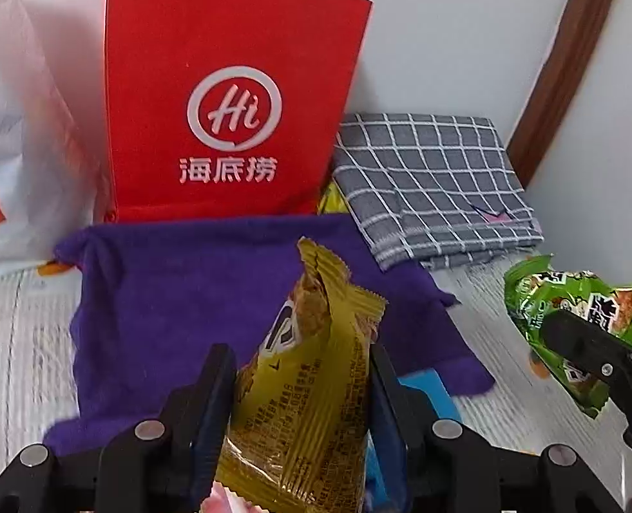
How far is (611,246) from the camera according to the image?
22.19 inches

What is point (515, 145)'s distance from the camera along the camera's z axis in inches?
27.18

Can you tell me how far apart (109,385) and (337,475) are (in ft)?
0.740

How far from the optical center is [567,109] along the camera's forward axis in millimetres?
598

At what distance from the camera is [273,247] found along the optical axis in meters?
0.431

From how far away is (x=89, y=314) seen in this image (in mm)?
284

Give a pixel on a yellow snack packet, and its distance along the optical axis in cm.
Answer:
[310, 386], 10.1 cm

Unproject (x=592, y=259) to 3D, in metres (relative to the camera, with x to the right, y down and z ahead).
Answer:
(0.512, 0.005, 0.604)

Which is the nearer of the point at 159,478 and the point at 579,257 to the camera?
the point at 159,478

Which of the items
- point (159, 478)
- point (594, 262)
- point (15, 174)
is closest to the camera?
point (159, 478)

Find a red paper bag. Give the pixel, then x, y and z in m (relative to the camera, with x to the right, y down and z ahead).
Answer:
(226, 96), at (-0.076, -0.138, 0.317)

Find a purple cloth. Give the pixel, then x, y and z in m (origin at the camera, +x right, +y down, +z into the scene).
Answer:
(188, 309), at (-0.117, 0.049, 0.349)

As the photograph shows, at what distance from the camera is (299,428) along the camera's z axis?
0.322ft

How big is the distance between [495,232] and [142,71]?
1.503 feet

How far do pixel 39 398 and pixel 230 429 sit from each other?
252mm

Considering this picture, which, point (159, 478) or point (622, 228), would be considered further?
point (622, 228)

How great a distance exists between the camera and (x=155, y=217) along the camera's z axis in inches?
14.96

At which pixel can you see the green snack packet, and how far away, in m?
[587,315], 0.141 m

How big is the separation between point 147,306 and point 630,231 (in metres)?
0.728

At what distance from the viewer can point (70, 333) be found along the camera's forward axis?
0.287 meters

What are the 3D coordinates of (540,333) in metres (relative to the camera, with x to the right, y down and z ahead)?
(0.099, 0.034, 0.153)

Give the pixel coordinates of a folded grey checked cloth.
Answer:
[432,180]
